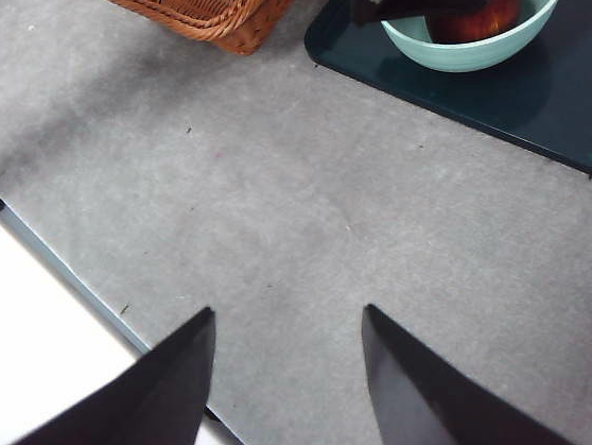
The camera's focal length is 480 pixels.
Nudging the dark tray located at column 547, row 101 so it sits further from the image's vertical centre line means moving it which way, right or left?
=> right
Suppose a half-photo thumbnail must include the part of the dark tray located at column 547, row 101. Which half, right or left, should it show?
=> right
